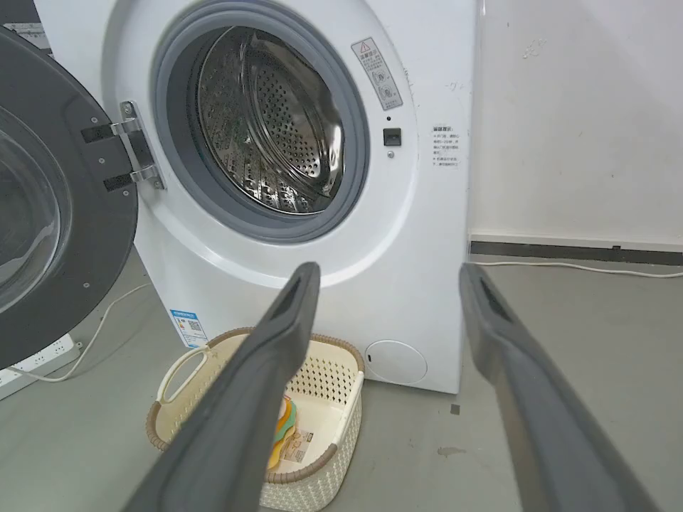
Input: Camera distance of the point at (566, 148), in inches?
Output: 31.4 in.
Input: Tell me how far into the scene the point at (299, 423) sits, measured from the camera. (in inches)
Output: 25.4 in.
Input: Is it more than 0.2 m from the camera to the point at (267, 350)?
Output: Nope.
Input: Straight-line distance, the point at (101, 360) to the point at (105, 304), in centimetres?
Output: 26.1 cm.
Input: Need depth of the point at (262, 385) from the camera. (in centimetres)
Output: 7.7 cm.
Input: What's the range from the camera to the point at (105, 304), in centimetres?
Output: 110.5 cm.
